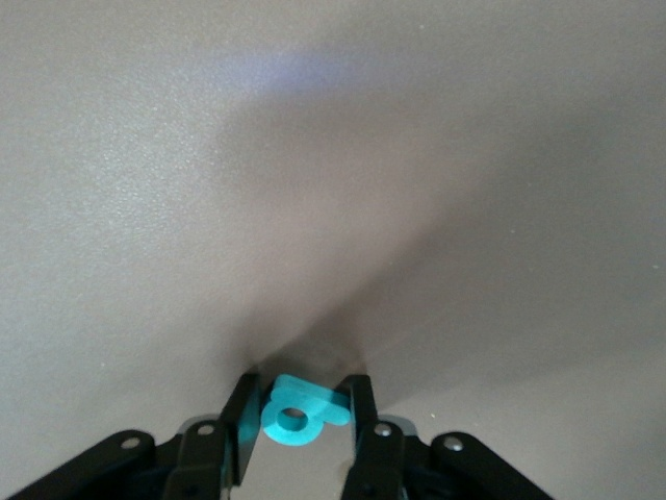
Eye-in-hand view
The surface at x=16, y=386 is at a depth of 154 mm.
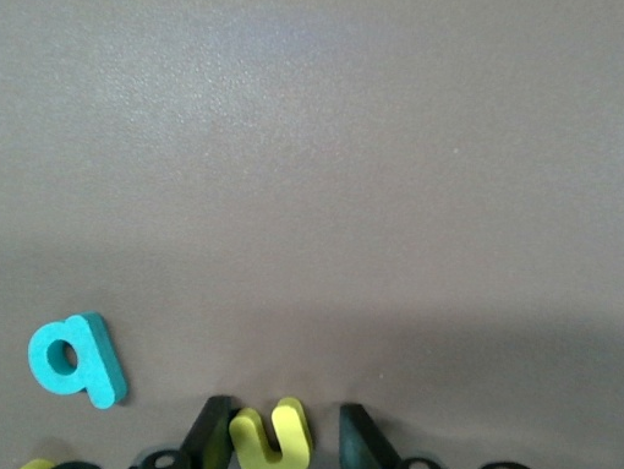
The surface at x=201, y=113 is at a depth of 153 mm.
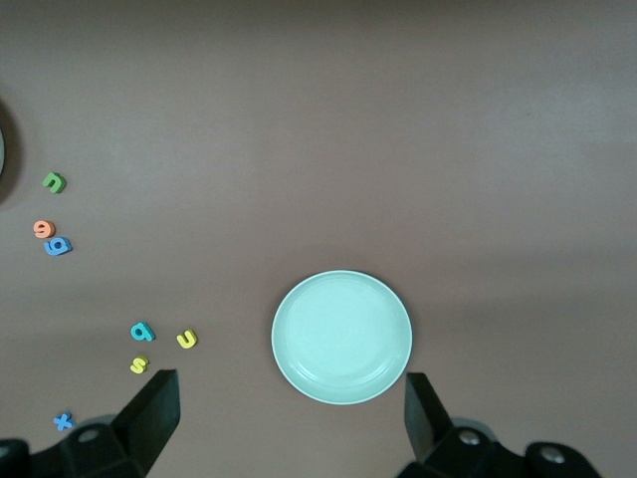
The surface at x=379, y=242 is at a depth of 547 mm.
